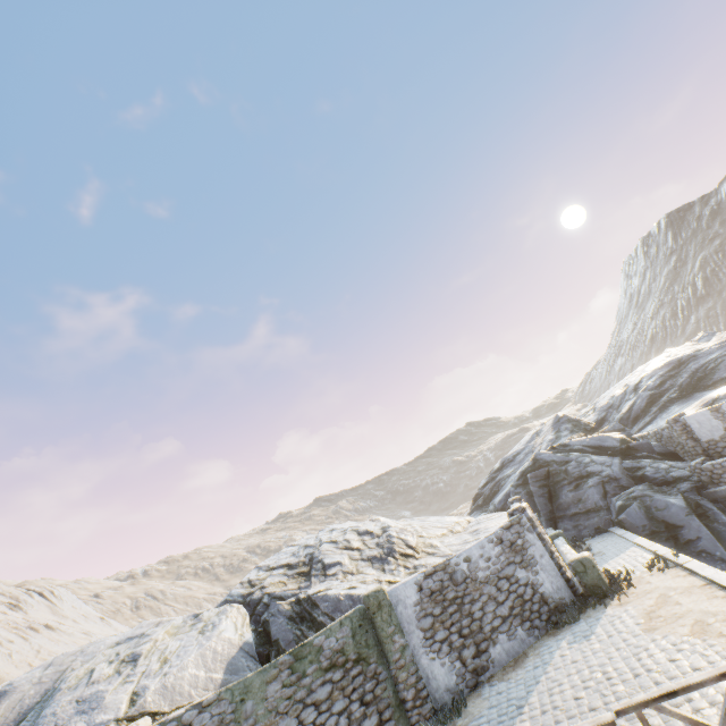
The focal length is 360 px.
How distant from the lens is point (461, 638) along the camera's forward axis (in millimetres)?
10305

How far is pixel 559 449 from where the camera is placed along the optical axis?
22.2 metres

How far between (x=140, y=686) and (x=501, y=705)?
31.6 feet

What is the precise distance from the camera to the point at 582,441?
71.4 feet

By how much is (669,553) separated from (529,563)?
4.38 meters

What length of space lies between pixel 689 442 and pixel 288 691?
19.8 metres

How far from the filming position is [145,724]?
8.37 m

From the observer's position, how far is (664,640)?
25.6ft

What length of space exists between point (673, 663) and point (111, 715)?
512 inches

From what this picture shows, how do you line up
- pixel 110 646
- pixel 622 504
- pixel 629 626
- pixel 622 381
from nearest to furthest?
pixel 629 626 < pixel 110 646 < pixel 622 504 < pixel 622 381

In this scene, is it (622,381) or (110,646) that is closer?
(110,646)

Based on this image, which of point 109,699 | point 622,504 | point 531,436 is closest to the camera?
point 109,699

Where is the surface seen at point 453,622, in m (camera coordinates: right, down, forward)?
(2.60, 7.48, 10.48)

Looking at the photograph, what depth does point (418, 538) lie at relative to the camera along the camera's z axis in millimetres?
19656

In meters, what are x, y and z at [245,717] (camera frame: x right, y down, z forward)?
(-2.78, 8.40, 8.60)

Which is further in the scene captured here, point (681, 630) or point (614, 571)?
point (614, 571)

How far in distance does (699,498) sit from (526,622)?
11580mm

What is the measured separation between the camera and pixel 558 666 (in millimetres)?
8812

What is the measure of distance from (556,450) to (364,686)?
17.8m

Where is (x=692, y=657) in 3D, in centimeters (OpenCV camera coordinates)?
(626, 559, 690)

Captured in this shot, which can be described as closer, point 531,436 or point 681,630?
point 681,630

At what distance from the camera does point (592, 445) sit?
21.2 metres

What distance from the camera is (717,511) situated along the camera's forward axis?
15453mm
